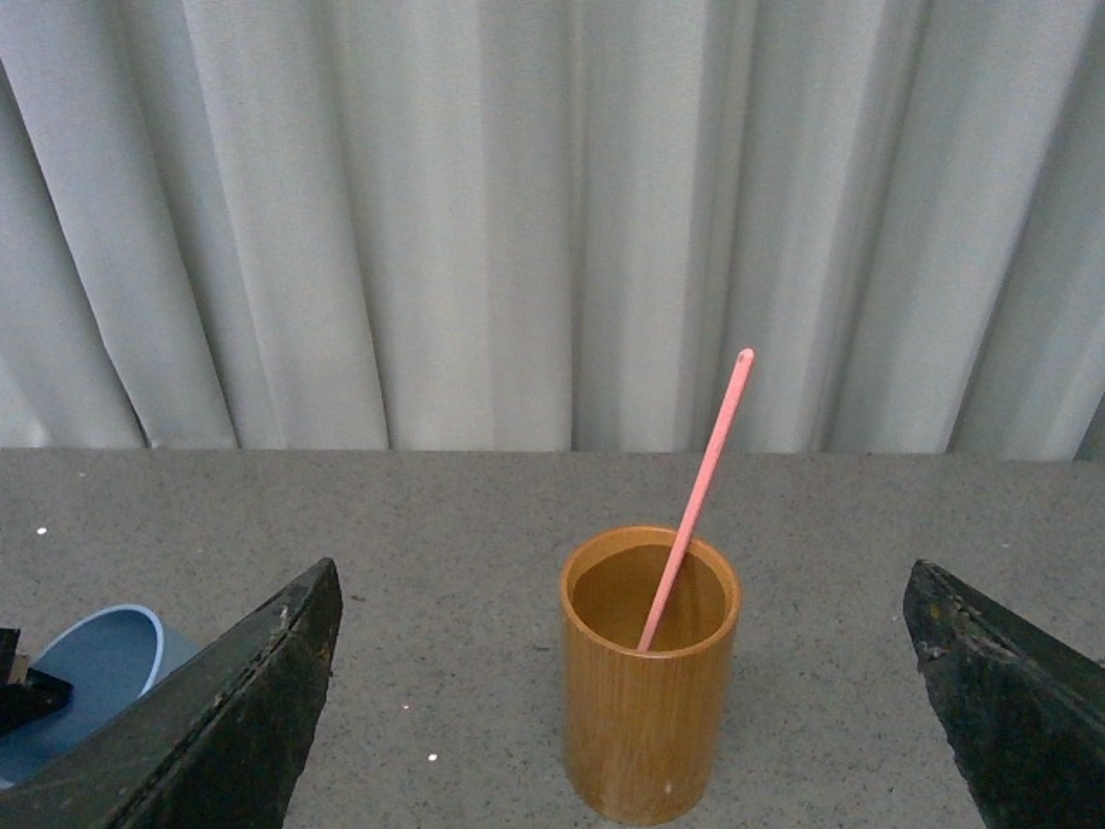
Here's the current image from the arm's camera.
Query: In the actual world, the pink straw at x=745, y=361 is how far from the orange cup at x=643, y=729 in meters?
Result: 0.167 m
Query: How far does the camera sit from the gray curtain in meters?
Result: 0.534 m
